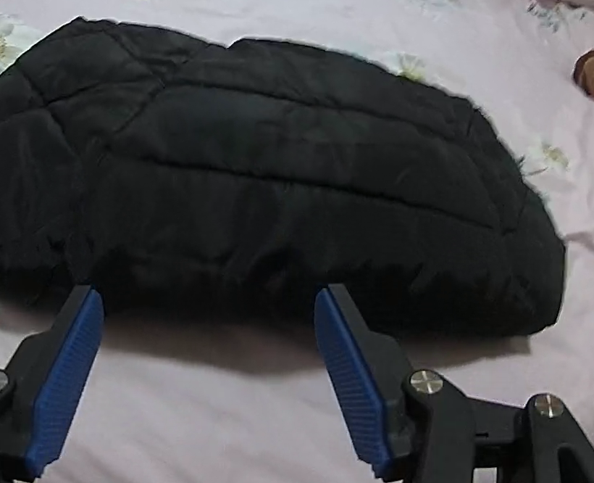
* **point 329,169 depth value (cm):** 26.3
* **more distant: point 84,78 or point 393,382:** point 84,78
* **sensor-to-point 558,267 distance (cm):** 36.0
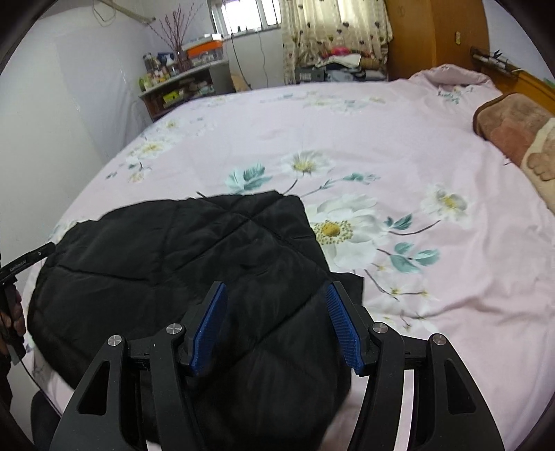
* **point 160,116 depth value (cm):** 147.1
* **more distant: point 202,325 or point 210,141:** point 210,141
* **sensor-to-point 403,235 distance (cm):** 24.7
